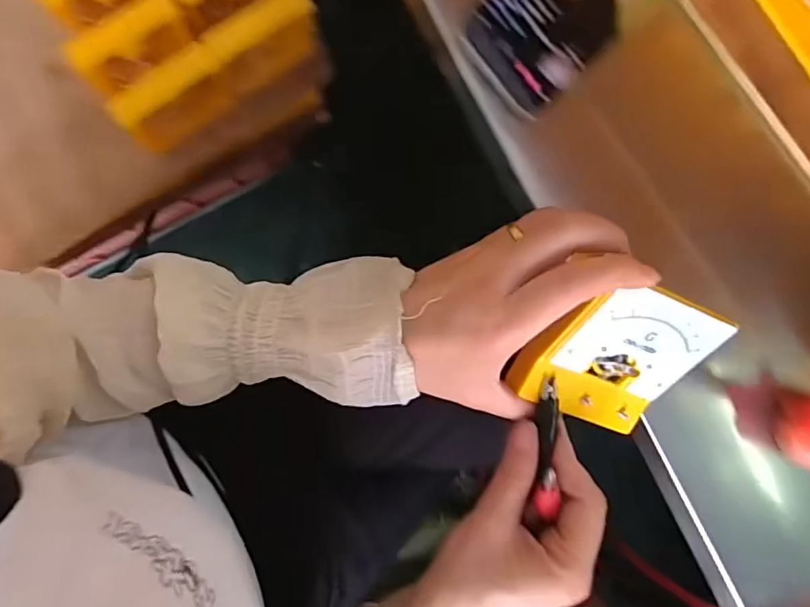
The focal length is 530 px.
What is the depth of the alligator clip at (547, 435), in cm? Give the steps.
Opposite edges: (546, 377), (546, 522)
Actual size ≈ 8.0 cm
Size in the image = 522 - 377 = 145 px
Distance from the camera = focal length · actual size / size in the image = 530 · 8.0 / 145 = 29.2 cm
